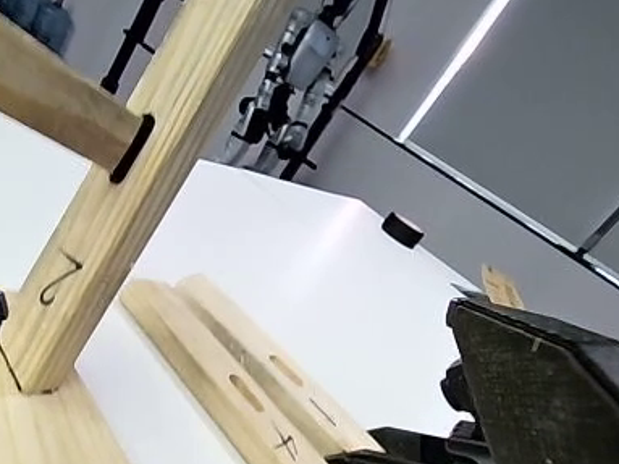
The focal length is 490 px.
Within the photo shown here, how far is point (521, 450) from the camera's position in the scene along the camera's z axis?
7.5 cm

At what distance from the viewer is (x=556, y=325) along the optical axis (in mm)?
76

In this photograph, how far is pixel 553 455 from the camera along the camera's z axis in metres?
0.07

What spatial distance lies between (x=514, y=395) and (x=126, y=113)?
0.574 feet

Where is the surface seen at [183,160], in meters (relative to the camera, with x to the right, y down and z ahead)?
(-0.054, -0.030, 0.207)

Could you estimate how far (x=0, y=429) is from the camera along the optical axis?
0.17m

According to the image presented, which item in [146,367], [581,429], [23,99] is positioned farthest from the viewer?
[146,367]

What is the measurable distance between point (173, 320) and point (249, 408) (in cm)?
7.9

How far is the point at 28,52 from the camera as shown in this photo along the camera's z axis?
16.1 cm

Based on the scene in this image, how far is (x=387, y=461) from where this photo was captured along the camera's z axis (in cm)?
29.6

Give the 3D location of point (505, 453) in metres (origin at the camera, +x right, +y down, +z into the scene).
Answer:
(0.030, 0.034, 0.079)

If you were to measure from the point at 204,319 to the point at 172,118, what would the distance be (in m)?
0.18

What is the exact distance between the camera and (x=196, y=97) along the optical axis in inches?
7.89

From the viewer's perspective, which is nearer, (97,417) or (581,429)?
(581,429)

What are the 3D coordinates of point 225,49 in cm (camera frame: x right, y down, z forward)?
(-3.4, -7.3, 19.9)

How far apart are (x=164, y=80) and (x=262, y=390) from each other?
0.637 feet

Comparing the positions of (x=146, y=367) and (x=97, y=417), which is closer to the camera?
(x=97, y=417)

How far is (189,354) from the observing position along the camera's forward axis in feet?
0.98

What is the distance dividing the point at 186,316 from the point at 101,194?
14.8cm

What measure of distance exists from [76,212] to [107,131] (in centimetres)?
4.1

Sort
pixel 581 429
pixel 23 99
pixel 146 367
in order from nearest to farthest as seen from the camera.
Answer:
pixel 581 429 → pixel 23 99 → pixel 146 367

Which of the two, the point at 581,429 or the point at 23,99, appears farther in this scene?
the point at 23,99

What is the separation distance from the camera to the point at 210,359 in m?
0.31
